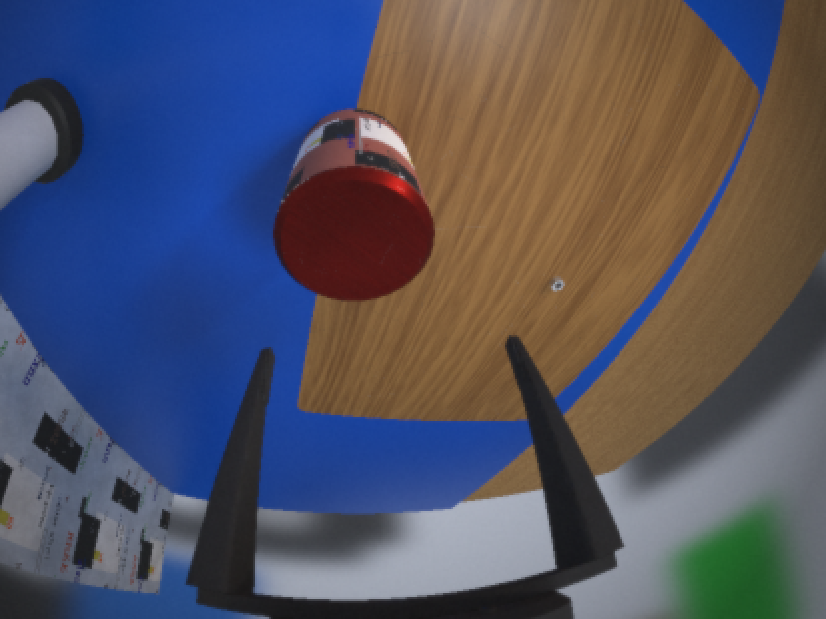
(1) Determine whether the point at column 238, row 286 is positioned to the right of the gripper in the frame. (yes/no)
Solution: no
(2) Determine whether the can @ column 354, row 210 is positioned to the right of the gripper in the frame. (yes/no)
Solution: no
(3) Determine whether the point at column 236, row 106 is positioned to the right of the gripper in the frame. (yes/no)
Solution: no
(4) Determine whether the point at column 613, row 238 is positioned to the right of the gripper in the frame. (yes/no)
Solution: yes
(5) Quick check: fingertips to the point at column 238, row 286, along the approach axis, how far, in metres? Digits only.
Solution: 0.144
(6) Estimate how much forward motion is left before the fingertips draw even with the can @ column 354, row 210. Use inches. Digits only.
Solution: 1.4
